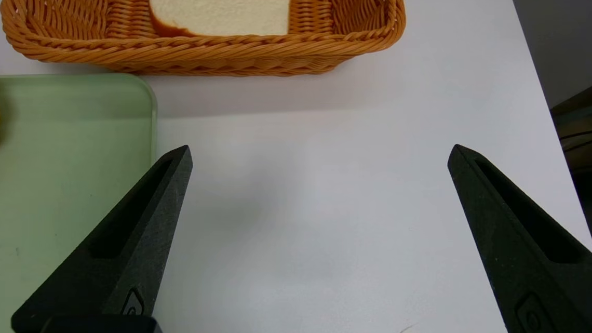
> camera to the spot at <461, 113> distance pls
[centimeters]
35.1 cm.
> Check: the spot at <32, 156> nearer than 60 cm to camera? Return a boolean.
True
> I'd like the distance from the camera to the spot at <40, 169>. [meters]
0.285 m.
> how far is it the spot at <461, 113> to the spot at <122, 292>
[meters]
0.362 m.
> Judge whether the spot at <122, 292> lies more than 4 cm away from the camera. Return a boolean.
True
